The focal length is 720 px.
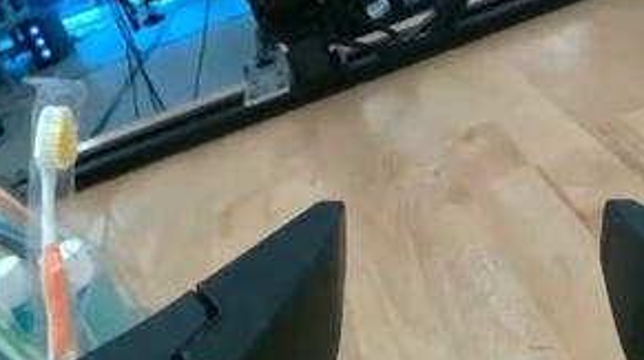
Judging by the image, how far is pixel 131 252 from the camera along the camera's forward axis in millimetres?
585

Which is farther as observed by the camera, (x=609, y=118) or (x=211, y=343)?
(x=609, y=118)

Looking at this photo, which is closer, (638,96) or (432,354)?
(432,354)

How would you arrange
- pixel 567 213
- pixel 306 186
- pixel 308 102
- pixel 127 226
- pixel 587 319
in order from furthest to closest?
pixel 308 102, pixel 127 226, pixel 306 186, pixel 567 213, pixel 587 319

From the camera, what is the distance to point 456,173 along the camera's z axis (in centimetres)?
49.5

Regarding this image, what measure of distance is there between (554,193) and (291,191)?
0.221m

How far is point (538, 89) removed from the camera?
56.2 centimetres

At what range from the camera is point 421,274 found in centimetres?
41.1

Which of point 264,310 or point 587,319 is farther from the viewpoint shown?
point 587,319

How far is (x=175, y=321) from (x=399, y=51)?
2.224 ft

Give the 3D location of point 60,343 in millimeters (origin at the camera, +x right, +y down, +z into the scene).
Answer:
(-112, 70, 335)

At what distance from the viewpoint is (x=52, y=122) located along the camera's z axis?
13.18 inches

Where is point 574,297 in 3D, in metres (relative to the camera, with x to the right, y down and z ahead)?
(0.123, 0.057, 0.344)

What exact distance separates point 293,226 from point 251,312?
2.7 cm

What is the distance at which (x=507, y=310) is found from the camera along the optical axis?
35.6cm

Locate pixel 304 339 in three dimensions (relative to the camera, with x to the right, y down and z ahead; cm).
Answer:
(-0.2, 1.8, 8.4)

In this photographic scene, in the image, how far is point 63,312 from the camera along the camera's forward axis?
1.119 ft

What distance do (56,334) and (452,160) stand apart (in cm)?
28.6

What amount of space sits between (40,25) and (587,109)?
483.0 cm

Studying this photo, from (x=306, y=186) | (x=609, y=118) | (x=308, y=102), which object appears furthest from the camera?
(x=308, y=102)

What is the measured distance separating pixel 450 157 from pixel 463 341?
0.194 meters

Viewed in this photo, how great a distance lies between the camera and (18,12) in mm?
4750

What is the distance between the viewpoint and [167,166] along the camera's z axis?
0.735 m
